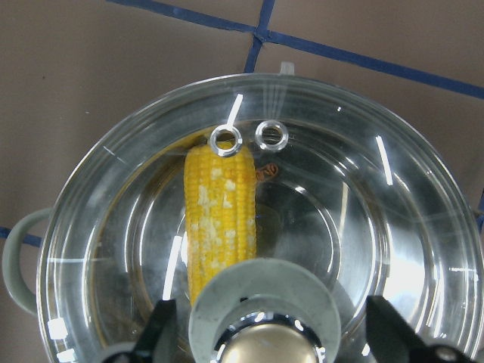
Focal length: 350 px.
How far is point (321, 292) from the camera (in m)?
0.161
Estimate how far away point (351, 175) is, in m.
0.243
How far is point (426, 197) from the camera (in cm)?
19.6
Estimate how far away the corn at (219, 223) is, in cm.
24.2
